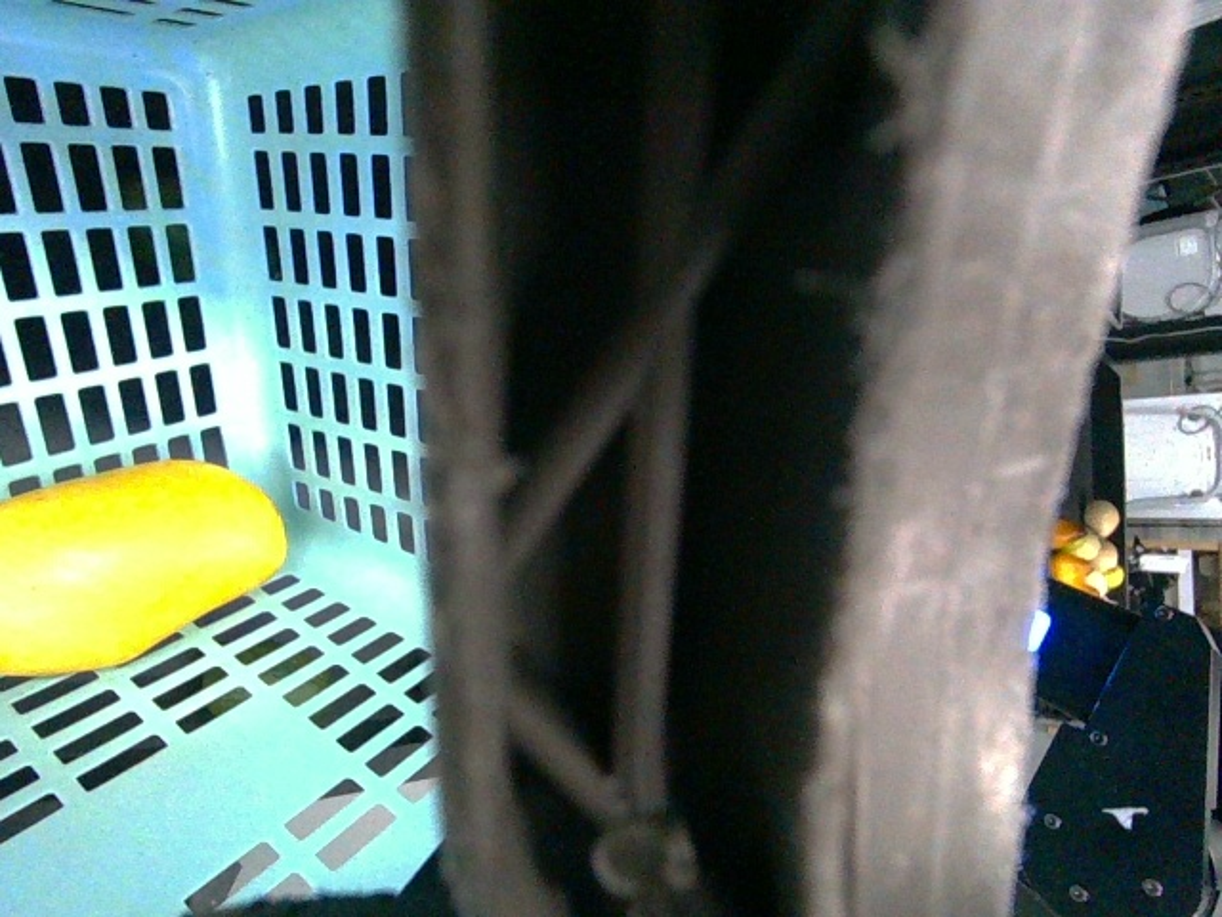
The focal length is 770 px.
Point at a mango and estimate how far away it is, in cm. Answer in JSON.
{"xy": [121, 562], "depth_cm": 25.1}
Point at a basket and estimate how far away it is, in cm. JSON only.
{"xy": [327, 287], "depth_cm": 28.8}
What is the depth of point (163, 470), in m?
0.276
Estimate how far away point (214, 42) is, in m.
0.260
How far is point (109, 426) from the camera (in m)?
0.284
